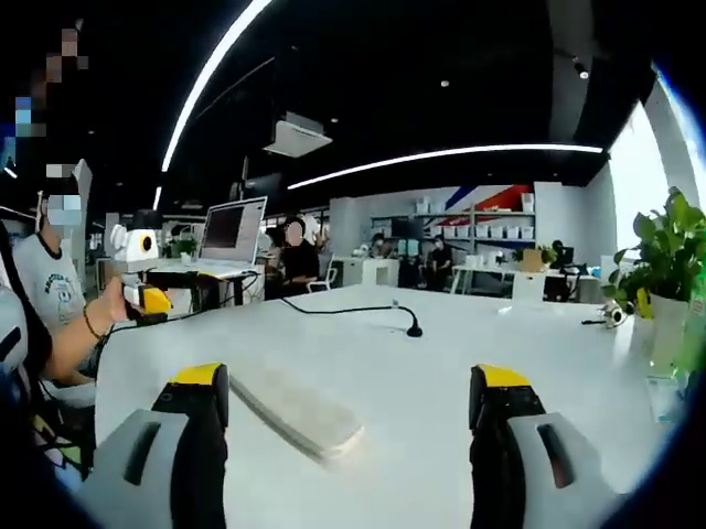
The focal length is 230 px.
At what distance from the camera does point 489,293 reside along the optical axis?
142.01 inches

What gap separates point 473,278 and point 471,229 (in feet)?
3.49

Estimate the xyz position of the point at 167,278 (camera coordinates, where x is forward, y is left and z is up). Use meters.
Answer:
(0.290, 0.294, -0.024)

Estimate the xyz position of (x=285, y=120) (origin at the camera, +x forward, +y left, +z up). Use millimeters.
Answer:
(2489, 823, 1818)

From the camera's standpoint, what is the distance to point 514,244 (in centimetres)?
369.6

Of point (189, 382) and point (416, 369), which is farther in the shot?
point (416, 369)

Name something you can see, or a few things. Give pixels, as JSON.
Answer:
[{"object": "black cable", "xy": [353, 311]}]

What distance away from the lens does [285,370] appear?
12.84 inches

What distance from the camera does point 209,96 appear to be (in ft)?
5.60

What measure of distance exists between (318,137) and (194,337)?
322.1 cm

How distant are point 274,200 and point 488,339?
182.7 cm

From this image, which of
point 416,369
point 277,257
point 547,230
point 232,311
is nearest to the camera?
point 416,369

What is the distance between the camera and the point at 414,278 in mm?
4017

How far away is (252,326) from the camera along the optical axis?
51.9cm

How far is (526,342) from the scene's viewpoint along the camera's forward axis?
0.38 m

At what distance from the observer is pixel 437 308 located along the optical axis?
73.1cm

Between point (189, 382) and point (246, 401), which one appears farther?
point (246, 401)

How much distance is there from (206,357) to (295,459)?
0.27 metres
